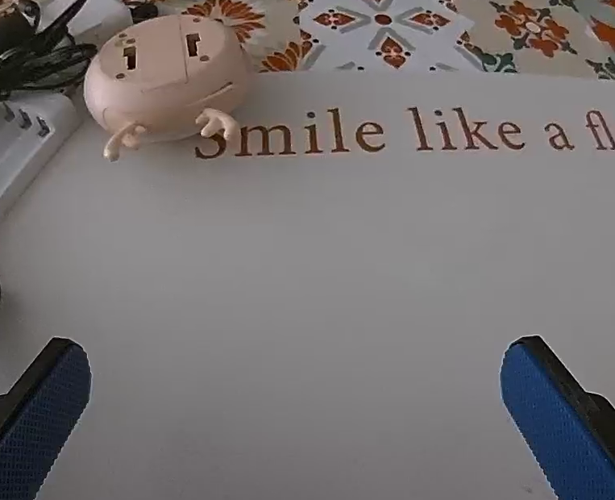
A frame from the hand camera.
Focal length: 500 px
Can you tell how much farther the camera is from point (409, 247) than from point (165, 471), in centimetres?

Approximately 3.8 cm.

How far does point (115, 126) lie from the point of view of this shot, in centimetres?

Approximately 17.3 cm.

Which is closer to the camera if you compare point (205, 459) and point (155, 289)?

Point (205, 459).

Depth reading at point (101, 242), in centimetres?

Approximately 17.8 cm.

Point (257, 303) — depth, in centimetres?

Approximately 16.8 cm.

